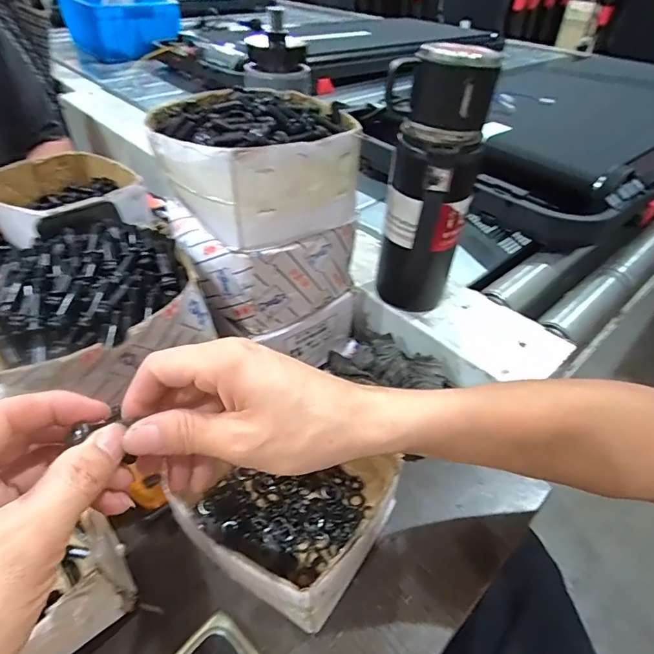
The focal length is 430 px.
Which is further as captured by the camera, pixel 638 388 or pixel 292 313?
pixel 292 313

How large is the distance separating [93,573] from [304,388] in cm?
18.2

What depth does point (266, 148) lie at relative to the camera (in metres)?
0.302

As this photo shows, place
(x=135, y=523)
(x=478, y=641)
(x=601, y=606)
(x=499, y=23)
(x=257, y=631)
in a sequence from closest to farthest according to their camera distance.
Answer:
1. (x=257, y=631)
2. (x=135, y=523)
3. (x=478, y=641)
4. (x=601, y=606)
5. (x=499, y=23)

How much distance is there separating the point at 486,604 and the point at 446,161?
0.461m

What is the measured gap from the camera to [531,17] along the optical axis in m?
1.596

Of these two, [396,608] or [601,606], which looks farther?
[601,606]

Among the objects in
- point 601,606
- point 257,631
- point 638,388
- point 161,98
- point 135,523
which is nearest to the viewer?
point 638,388

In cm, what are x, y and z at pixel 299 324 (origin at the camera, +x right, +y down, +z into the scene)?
(-2.6, -0.3, 41.8)

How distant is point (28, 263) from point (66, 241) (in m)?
0.047

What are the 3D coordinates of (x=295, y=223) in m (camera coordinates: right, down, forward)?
(-0.026, -0.084, 0.354)

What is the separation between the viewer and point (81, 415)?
0.217 metres

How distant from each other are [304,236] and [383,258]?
0.377 feet

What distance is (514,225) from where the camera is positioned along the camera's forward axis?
56.4 cm

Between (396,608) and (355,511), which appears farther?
(355,511)

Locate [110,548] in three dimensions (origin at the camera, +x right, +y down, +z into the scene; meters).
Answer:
(-0.151, 0.154, 0.302)

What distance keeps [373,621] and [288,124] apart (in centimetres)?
36.7

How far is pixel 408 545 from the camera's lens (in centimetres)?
34.9

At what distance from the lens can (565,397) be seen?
0.873ft

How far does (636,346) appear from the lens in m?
1.589

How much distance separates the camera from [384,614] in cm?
31.2

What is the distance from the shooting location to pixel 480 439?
25.0cm

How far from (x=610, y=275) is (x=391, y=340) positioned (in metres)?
0.301
